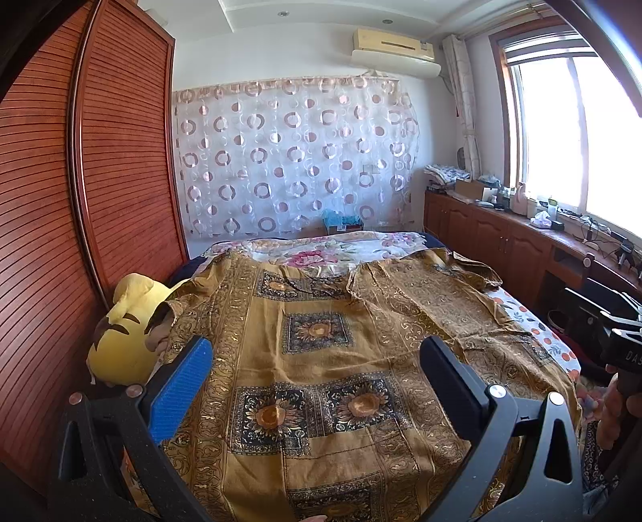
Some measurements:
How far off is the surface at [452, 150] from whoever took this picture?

2.07 m

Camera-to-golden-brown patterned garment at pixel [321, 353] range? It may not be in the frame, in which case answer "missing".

0.32 m

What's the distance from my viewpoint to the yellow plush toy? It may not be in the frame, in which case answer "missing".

0.49 m

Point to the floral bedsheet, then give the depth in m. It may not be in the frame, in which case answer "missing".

[321, 253], 1.38 m

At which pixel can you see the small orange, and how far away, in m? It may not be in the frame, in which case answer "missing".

missing

